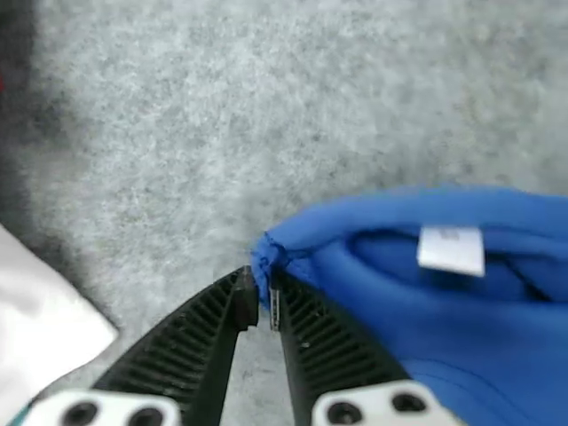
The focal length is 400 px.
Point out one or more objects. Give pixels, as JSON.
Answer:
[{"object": "white sewn-in label", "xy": [451, 248]}]

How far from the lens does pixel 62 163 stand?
12.2 cm

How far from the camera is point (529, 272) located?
110 millimetres

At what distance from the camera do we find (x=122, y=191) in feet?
0.401

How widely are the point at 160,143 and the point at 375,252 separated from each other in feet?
0.232

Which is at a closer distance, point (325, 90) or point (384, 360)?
point (384, 360)

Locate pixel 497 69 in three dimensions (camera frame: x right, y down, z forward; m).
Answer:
(0.062, -0.039, 0.114)

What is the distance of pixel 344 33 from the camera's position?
113 mm

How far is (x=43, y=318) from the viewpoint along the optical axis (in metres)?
0.130

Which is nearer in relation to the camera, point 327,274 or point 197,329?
point 197,329

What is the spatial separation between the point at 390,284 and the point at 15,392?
0.124 m

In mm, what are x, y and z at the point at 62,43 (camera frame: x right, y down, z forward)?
(-61, -47, 116)

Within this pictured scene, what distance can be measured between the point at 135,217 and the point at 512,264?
0.109m

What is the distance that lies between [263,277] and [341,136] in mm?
47

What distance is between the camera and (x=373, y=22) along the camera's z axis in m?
0.112

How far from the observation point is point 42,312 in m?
0.130

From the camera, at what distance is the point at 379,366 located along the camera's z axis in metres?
0.084
